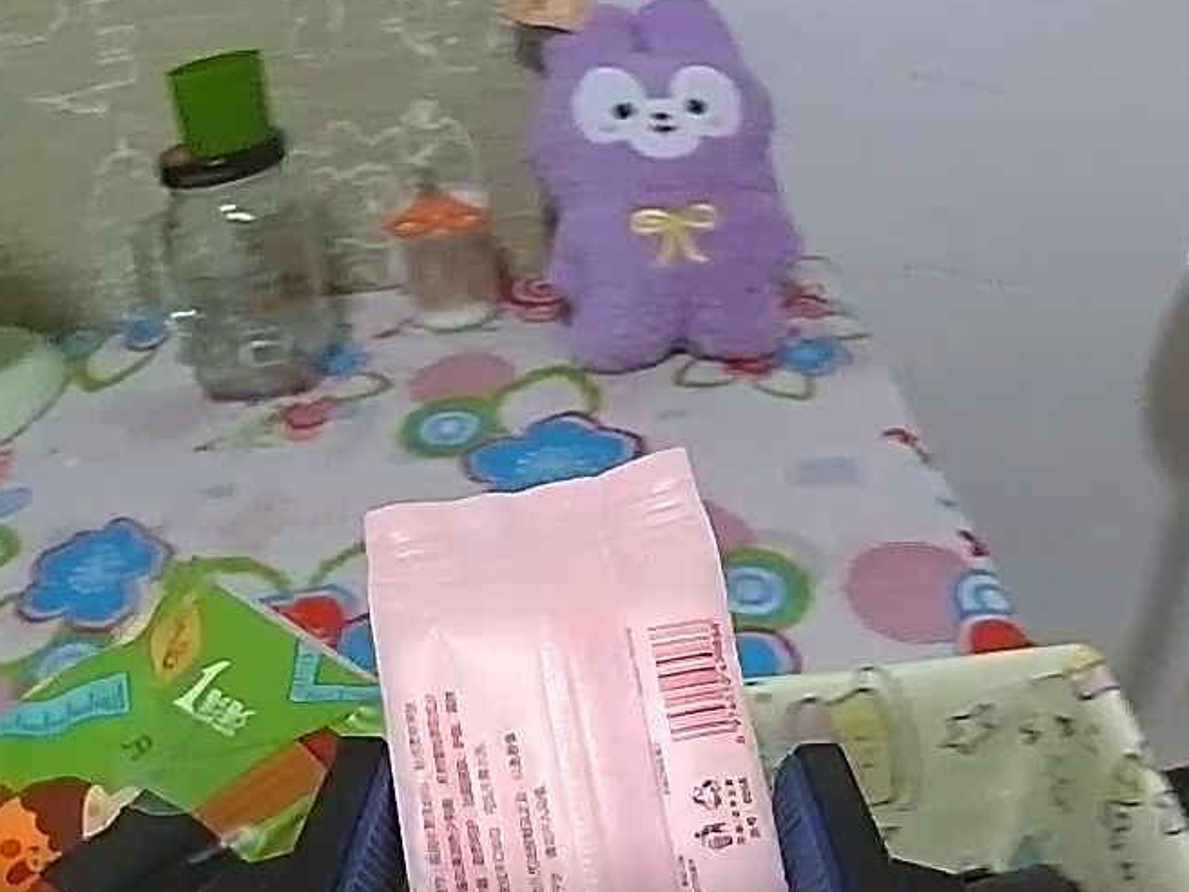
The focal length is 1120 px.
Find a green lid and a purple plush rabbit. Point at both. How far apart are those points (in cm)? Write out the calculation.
Green lid: at (220, 96), depth ≈ 52.0 cm
Purple plush rabbit: at (653, 113), depth ≈ 57.8 cm
Difference across the image ≈ 22.1 cm
Depth difference = 57.8 - 52.0 = 5.8 cm
Straight-line distance = √(difference across the image² + depth difference²) = √(22.1² + 5.8²) = 22.8 cm
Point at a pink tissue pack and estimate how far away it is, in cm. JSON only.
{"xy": [582, 800], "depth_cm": 11.0}
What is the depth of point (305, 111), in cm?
65.5
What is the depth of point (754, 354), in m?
0.592
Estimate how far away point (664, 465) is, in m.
0.128
